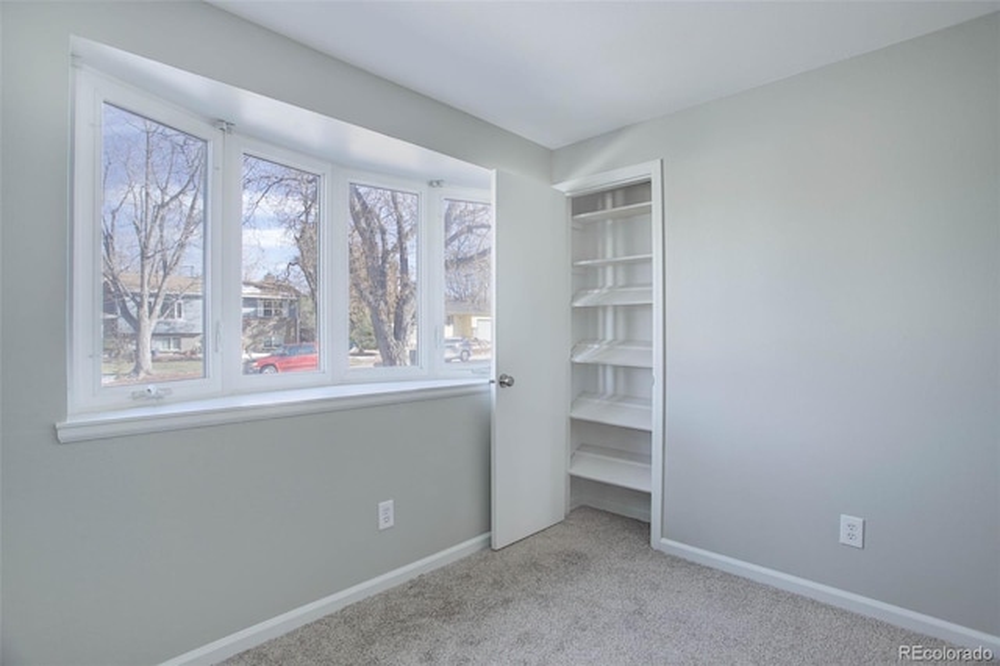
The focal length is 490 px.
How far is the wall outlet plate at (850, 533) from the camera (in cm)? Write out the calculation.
Edge pixels: (851, 515), (851, 547)
Actual span ≈ 13.0 cm
Apparent span = 547 - 515 = 32 px
Distance from the camera = focal length · actual span / apparent span = 490 · 13.0 / 32 = 199.1 cm
